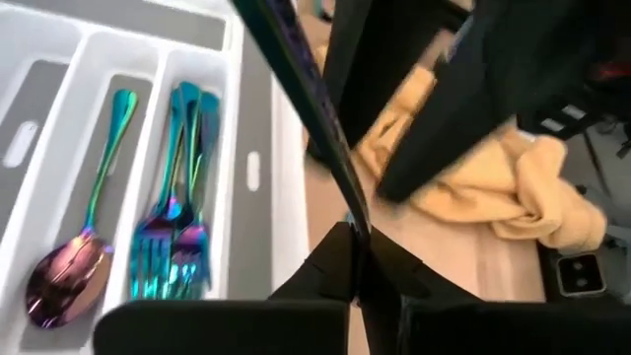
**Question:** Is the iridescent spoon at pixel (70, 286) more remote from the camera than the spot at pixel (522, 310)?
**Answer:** Yes

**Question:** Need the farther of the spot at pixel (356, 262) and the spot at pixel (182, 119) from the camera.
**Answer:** The spot at pixel (182, 119)

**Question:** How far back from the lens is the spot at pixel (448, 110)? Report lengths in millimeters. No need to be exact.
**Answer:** ~70mm

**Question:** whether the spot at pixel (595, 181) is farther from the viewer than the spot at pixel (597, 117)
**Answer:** Yes

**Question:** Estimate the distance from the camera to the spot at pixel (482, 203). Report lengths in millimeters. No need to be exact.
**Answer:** ~351mm

